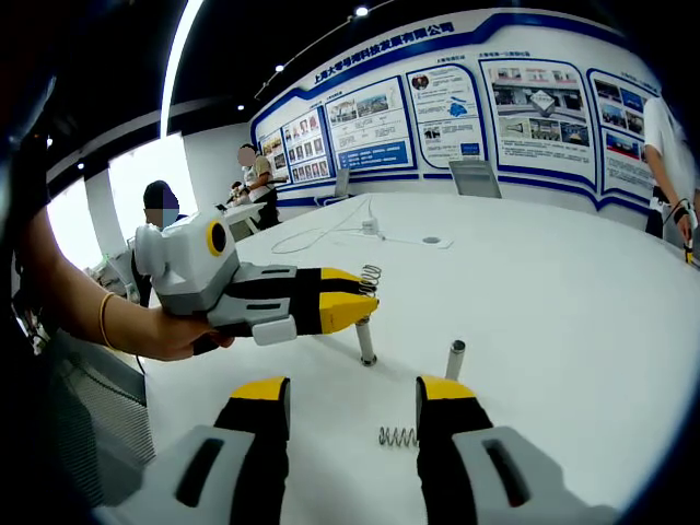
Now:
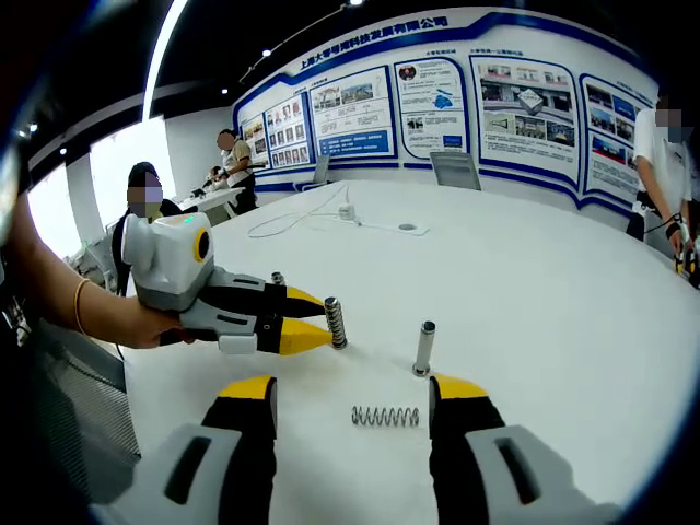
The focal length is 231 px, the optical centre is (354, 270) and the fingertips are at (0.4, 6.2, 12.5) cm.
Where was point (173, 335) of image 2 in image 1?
[206, 341]
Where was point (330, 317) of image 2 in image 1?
[359, 335]
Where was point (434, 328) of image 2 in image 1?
[464, 347]
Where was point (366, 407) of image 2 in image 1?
[394, 428]
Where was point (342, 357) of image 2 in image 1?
[371, 374]
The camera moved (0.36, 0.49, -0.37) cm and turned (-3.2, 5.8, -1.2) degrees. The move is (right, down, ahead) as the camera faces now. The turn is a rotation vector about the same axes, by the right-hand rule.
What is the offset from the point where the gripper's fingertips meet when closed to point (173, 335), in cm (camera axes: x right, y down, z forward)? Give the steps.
Match in image 1: (206, 341)
Lens distortion: too large to triangulate
Depth by eye ≈ 17.1 cm
Right of the camera ≈ -18.0 cm
Down from the camera ≈ 6.4 cm
Offset = (right, down, depth) − fingertips = (-18.0, 6.4, 17.1) − (0.4, 6.2, 12.5) = (-18.4, 0.2, 4.6) cm
Between the fingers? no
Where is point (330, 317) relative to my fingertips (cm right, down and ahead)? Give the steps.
Match in image 1: (359, 335)
Lens distortion: small
Without the rotation = (359, 335) rotated by (3.2, -5.8, 1.2) degrees = (334, 321)
Parallax in x = 334 − 330 = 4 px, too small to triangulate
Depth by eye ≈ 21.0 cm
Right of the camera ≈ -2.1 cm
Down from the camera ≈ 4.4 cm
Offset = (right, down, depth) − fingertips = (-2.1, 4.4, 21.0) − (0.4, 6.2, 12.5) = (-2.5, -1.8, 8.5) cm
Between the fingers? no
